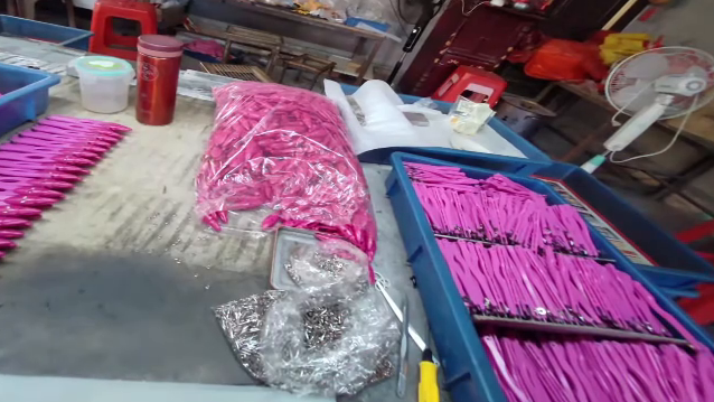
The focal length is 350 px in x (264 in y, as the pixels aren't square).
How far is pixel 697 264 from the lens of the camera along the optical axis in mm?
880

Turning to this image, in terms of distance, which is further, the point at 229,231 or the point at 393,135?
the point at 393,135

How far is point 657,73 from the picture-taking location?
1651mm

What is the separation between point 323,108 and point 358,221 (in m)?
0.26

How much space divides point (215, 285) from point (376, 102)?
547 mm

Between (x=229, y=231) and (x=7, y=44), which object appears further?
(x=7, y=44)

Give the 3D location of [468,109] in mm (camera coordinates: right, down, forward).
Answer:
(284, -304, 877)

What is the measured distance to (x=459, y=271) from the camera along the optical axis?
428 millimetres

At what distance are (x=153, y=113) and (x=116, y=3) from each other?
6.020ft

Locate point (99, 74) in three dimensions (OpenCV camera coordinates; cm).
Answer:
(-39.3, -24.7, 44.2)

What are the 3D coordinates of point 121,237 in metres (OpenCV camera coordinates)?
(-0.255, 0.053, 0.376)

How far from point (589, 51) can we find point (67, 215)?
285.2 cm

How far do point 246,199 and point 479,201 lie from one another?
0.33 m

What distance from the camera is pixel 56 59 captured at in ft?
1.88

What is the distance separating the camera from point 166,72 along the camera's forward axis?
45.0 cm

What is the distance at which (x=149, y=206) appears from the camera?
41.7cm

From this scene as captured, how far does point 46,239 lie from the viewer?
340 millimetres

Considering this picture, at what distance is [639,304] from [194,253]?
499 mm

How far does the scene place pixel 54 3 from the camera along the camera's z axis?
5.754 ft

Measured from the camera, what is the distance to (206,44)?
225.6 centimetres
